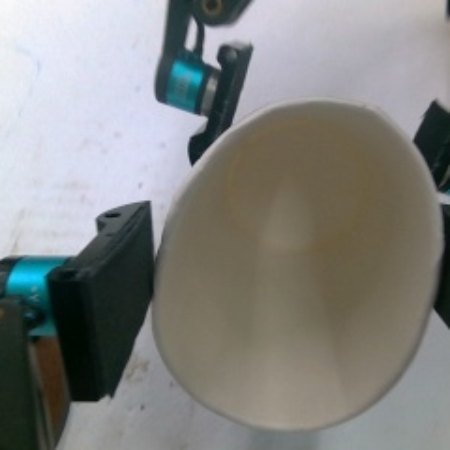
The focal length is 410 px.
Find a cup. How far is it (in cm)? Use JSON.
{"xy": [299, 257], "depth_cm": 12.4}
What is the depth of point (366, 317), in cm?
10.1
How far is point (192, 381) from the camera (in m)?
0.094
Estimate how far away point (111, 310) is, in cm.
7.6
